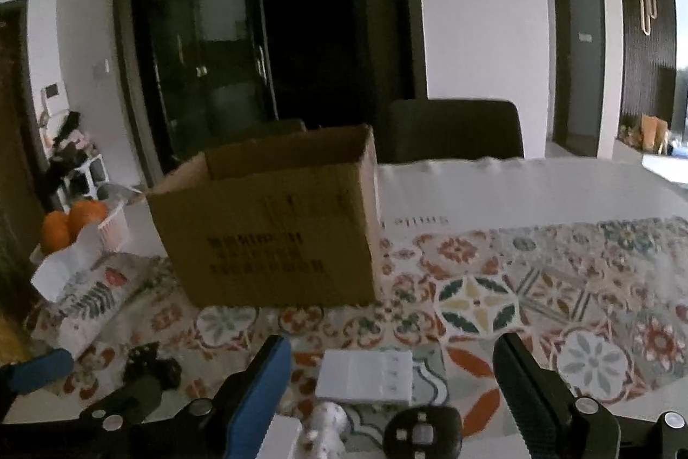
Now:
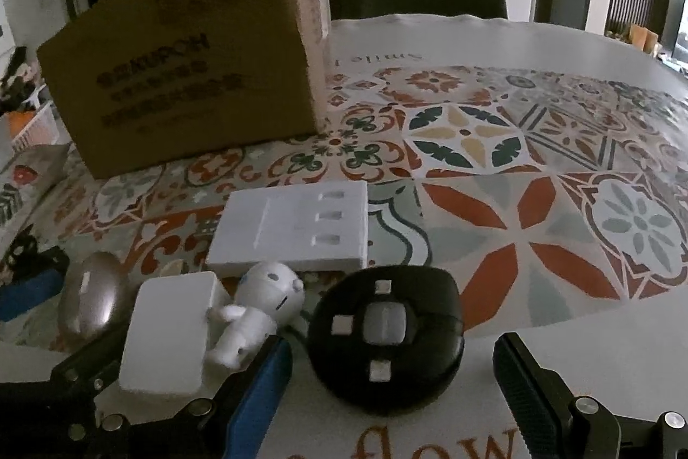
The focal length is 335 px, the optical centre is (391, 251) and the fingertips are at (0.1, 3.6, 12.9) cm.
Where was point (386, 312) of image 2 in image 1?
[423, 428]
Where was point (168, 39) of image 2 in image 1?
[271, 229]
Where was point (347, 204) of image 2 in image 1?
[400, 367]
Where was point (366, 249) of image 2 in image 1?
[411, 392]
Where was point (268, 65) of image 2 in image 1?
[343, 259]
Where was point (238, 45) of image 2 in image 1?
[323, 244]
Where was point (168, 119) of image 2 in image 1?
[264, 279]
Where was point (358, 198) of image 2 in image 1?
[406, 363]
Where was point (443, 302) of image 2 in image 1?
[452, 424]
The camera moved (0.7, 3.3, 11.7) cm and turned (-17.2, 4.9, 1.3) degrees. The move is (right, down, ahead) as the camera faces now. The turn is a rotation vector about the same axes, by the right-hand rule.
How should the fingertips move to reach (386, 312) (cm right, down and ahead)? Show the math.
In image 1: (423, 428)
Lens distortion: too large to triangulate
Depth ~ 10.6 cm
Right of the camera = (x - centre x) * depth / focal length = (386 - 391) * 10.6 / 335 = -0.2 cm
Down from the camera = (y - centre y) * depth / focal length = (312 - 251) * 10.6 / 335 = 1.9 cm
Offset = (right, down, depth) - fingertips = (-0.2, 1.9, 10.6) - (0.1, 3.6, 12.9) = (-0.3, -1.7, -2.3) cm
Between the fingers? no
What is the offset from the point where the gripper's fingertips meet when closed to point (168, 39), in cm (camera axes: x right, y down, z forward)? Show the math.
In image 1: (271, 229)
Lens distortion: too large to triangulate
Depth ~ 14.1 cm
Right of the camera ~ -13.9 cm
Down from the camera ~ -13.2 cm
Offset = (right, down, depth) - fingertips = (-13.9, -13.2, 14.1) - (0.1, 3.6, 12.9) = (-14.0, -16.8, 1.2) cm
Between the fingers? no
